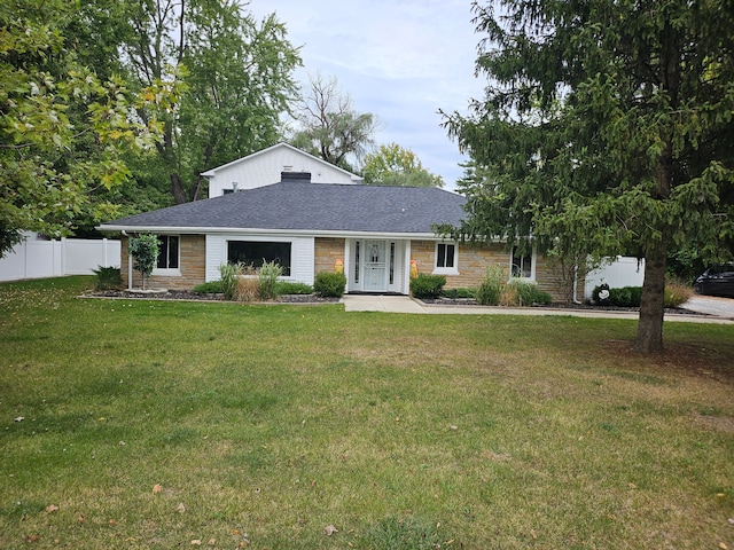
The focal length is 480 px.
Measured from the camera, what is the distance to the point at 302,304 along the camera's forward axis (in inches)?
557

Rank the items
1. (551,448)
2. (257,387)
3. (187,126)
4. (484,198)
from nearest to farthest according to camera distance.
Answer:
1. (551,448)
2. (257,387)
3. (484,198)
4. (187,126)

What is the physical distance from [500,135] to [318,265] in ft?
33.0

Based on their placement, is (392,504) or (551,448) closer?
(392,504)

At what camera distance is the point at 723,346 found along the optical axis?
9812mm

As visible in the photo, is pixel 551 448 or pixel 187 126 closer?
pixel 551 448

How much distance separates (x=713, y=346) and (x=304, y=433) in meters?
9.20

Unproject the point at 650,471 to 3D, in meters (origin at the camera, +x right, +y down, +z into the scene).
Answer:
(2.34, 1.62, 3.98)

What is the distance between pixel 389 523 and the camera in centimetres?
314

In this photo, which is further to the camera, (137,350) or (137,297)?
(137,297)

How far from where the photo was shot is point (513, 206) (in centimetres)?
864

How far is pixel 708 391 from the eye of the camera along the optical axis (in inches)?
256

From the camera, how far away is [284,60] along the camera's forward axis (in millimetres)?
30188

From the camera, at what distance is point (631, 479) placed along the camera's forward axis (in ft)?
12.6

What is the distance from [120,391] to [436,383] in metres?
3.90

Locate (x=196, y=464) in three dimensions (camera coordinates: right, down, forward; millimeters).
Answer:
(-1368, 1525, 3879)

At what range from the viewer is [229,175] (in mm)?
26844

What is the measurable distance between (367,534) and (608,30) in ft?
24.9

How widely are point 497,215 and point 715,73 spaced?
3.82 metres

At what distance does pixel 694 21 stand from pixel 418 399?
614 centimetres

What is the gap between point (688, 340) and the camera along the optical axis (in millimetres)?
10289

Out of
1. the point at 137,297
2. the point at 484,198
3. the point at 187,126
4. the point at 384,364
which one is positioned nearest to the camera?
the point at 384,364

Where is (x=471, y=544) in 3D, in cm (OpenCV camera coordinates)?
(64, 165, 295)
